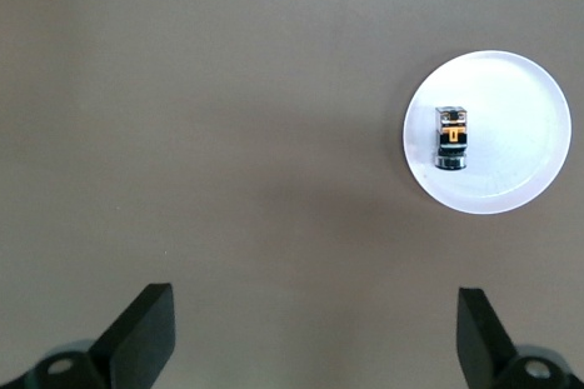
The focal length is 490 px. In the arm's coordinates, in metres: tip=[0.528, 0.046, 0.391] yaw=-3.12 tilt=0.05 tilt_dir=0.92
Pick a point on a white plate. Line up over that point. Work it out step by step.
White plate: at (519, 118)
Going straight down, the gripper lands at: (350, 121)
Error right in the image ~ 0.192 m
Error up in the image ~ 0.003 m
Image right, in the arm's axes = (cos(yaw), sin(yaw)) = (cos(-3.12), sin(-3.12)) = (-1.000, -0.022)
Image up, in the arm's axes = (-sin(yaw), cos(yaw)) = (0.022, -1.000)
Move = error right * image right + error up * image up = 0.192 * (-1.000, -0.022) + 0.003 * (0.022, -1.000) = (-0.192, -0.007) m
New position = tip + move = (0.528, 0.046) + (-0.192, -0.007) = (0.336, 0.039) m
Length of the move = sqrt((-0.192)**2 + (-0.007)**2) = 0.192 m
Lined up already (within 0.02 m)? 0.192 >= 0.02, so no
